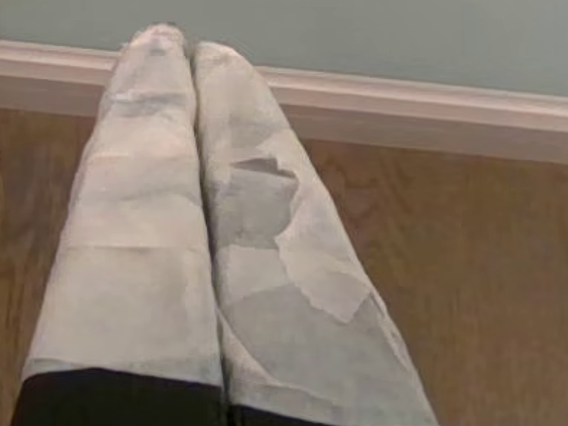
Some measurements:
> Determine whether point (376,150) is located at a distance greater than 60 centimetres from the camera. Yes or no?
yes
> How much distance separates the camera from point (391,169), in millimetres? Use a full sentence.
The z-distance from the camera to point (391,169) is 868 millimetres.
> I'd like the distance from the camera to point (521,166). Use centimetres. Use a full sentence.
Looking through the camera, point (521,166) is about 90.5 centimetres away.
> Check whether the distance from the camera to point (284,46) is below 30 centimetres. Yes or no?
no
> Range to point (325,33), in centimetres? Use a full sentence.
In this image, the depth of point (325,33) is roughly 69.9 centimetres.
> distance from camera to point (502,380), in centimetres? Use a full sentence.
In camera coordinates, point (502,380) has a depth of 83.7 centimetres.
